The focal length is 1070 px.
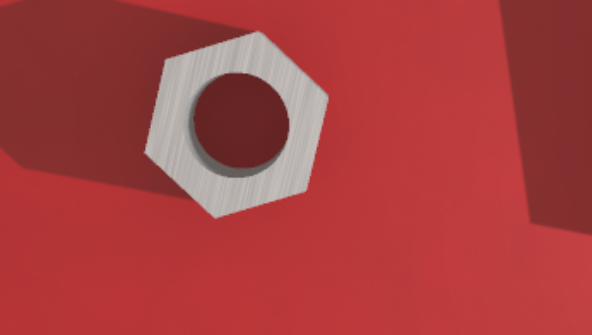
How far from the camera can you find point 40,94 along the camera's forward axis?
26.8cm

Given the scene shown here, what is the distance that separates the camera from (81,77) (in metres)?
0.267

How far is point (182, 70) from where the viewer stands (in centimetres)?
24.6

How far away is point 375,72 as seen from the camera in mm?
265

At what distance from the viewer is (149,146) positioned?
248mm

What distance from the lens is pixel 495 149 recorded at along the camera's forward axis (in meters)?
0.267

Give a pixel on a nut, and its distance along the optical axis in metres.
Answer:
(187,149), 0.248 metres
